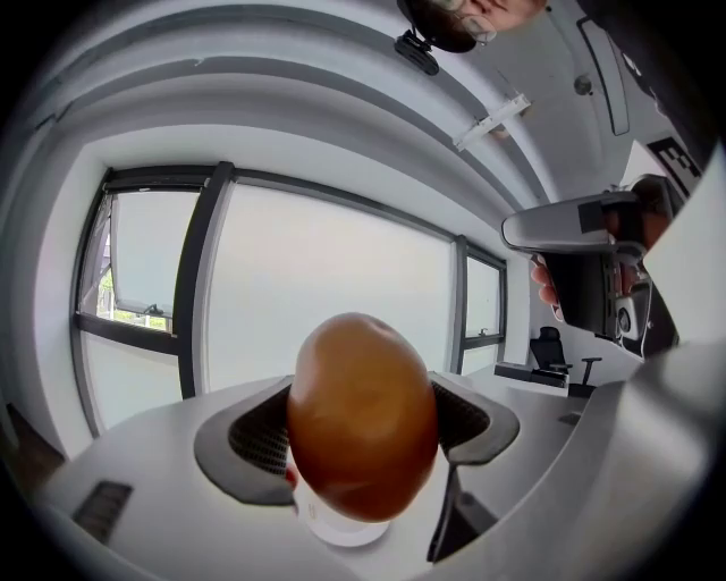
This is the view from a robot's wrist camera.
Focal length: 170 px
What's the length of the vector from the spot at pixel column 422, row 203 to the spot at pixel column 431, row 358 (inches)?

About 41.2 inches.

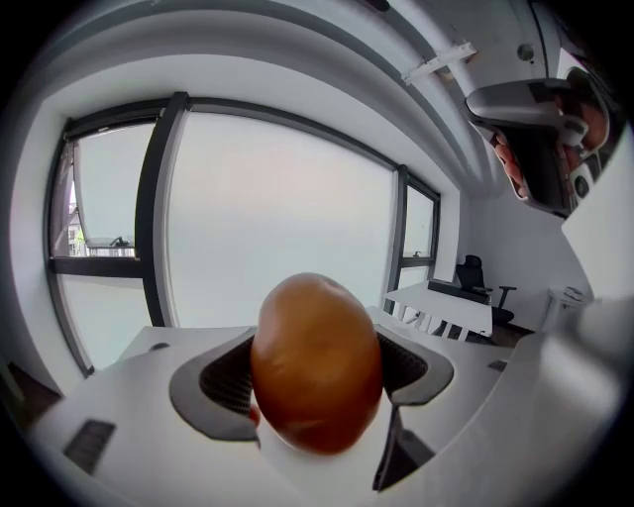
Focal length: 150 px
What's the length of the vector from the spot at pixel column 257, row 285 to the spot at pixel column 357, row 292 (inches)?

About 29.9 inches.

